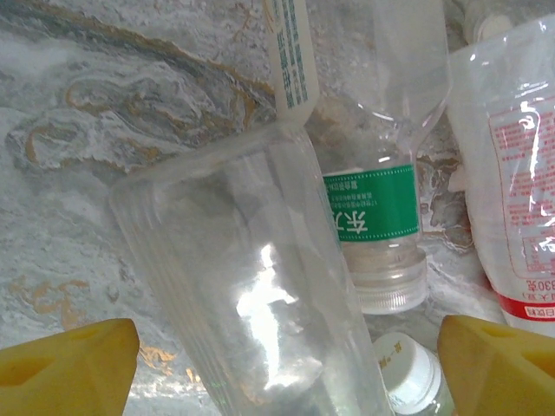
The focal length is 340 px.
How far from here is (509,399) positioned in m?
0.066

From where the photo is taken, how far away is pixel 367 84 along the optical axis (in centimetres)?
18.1

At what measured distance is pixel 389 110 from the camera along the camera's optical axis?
0.609ft

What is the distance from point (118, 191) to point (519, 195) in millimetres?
179

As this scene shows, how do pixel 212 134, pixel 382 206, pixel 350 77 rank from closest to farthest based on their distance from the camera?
pixel 382 206 → pixel 212 134 → pixel 350 77

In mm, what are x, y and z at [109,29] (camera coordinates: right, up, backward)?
(-73, 76, -142)

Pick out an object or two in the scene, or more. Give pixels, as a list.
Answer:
- clear bottle (251,303)

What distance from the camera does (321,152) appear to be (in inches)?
6.82

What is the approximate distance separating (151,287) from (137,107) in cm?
7.8

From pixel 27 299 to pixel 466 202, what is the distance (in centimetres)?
21.5

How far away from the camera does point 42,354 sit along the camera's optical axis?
0.071 meters

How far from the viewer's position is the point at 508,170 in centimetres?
15.4

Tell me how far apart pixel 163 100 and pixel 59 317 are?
0.101 metres

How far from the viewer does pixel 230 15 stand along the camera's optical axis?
0.519ft

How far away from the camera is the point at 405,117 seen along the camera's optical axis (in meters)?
0.189

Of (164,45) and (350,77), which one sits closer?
(164,45)

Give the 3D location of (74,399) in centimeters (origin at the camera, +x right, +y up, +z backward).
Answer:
(-4.2, -3.8, -6.8)

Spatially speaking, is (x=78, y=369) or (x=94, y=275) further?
(x=94, y=275)
